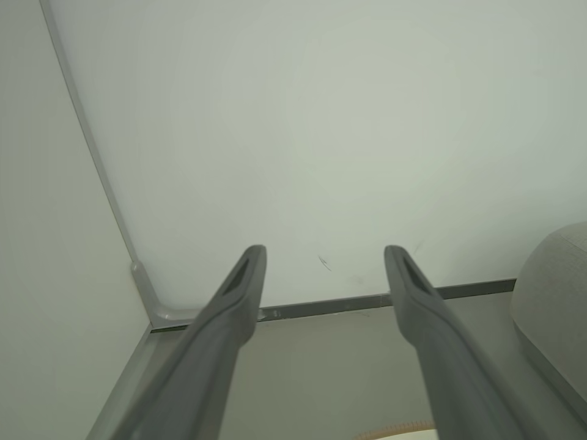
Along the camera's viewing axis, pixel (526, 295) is 0.59 m out.
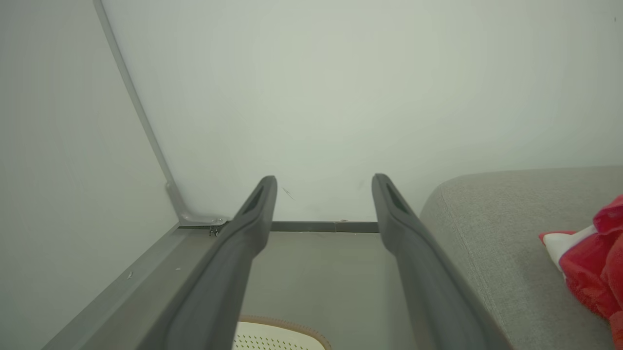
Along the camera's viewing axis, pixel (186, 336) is 0.06 m out.
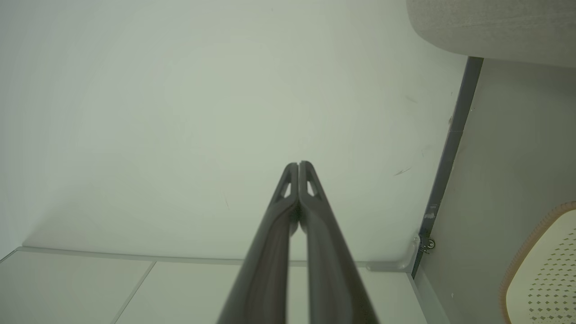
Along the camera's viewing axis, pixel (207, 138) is 0.82 m out.
